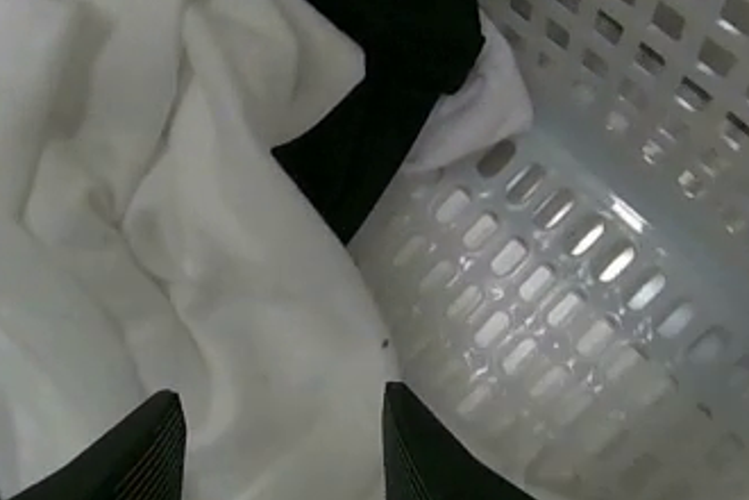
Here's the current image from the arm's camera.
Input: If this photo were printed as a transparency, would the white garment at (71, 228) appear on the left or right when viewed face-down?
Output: right
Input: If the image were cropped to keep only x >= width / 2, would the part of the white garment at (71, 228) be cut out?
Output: yes
